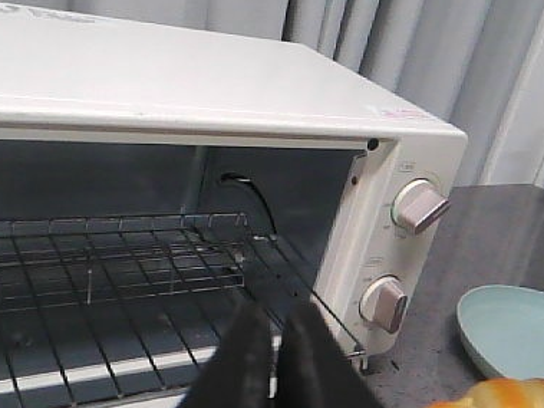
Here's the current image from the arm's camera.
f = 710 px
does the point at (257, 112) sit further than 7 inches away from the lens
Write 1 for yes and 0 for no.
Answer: 1
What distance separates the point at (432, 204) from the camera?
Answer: About 18 inches from the camera.
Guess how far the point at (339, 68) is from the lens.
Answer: It's roughly 22 inches from the lens.
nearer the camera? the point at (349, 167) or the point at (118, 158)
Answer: The closer one is the point at (349, 167).
